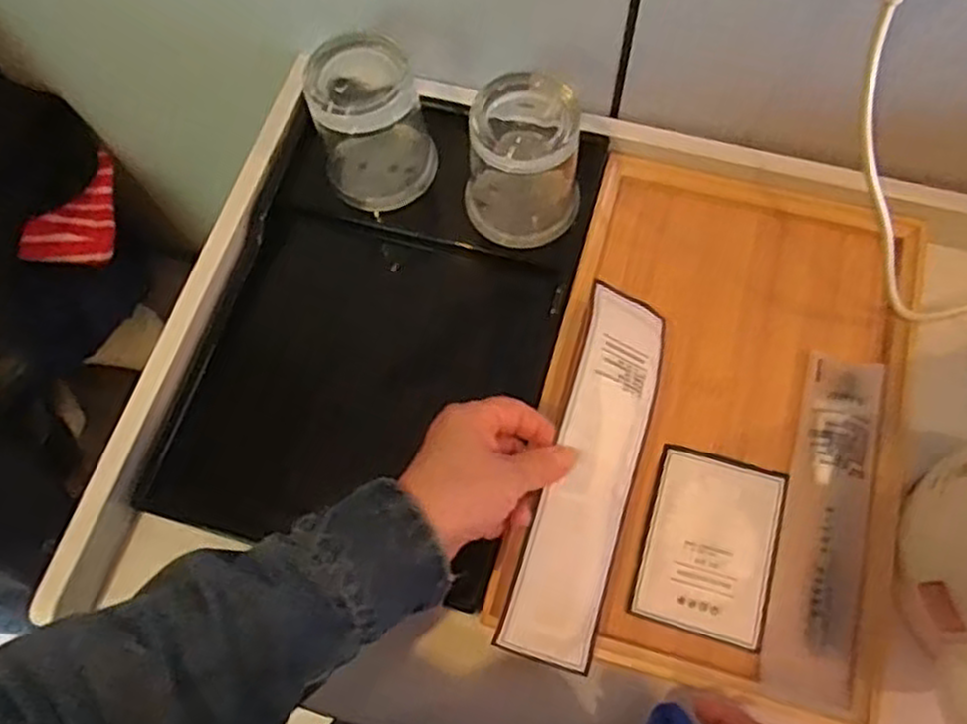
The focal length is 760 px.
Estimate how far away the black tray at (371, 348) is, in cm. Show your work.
Opposite edges: (432, 102), (253, 540)
Physical span: about 31.5 cm
Apparent span = sqrt((432 - 253)^2 + (540 - 102)^2) = 473 px
Distance from the camera = focal length * physical span / apparent span = 760 * 31.5 / 473 = 50.6 cm
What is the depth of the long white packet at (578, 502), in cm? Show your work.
Opposite edges: (641, 302), (538, 661)
Physical span: about 21.6 cm
Apparent span = sqrt((641 - 538)^2 + (661 - 302)^2) = 373 px
Distance from the camera = focal length * physical span / apparent span = 760 * 21.6 / 373 = 44.0 cm
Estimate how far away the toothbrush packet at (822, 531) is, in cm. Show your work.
Opposite edges: (840, 360), (801, 703)
Physical span: about 20.7 cm
Apparent span = sqrt((840 - 801)^2 + (703 - 360)^2) = 345 px
Distance from the camera = focal length * physical span / apparent span = 760 * 20.7 / 345 = 45.6 cm
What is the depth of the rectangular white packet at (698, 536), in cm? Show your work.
Opposite edges: (731, 461), (693, 633)
Physical span: about 10.6 cm
Apparent span = sqrt((731 - 693)^2 + (633 - 461)^2) = 176 px
Distance from the camera = focal length * physical span / apparent span = 760 * 10.6 / 176 = 45.8 cm
